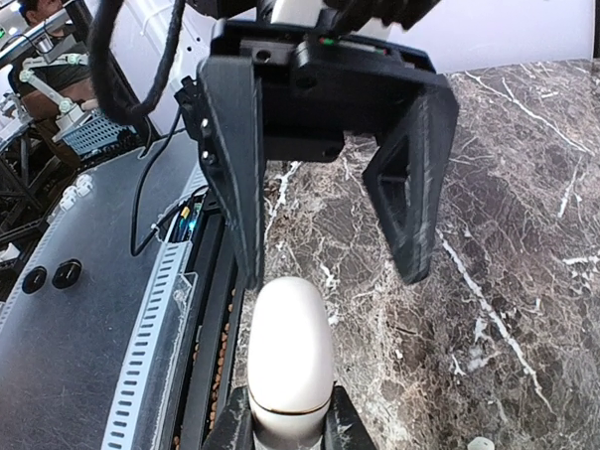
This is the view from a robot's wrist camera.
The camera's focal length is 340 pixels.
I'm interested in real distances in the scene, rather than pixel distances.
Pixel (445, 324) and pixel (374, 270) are 8.2 centimeters apart.
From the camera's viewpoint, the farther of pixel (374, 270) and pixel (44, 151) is pixel (44, 151).
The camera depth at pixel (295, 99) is 13.5 centimeters.
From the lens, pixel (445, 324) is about 24.1 centimeters away.
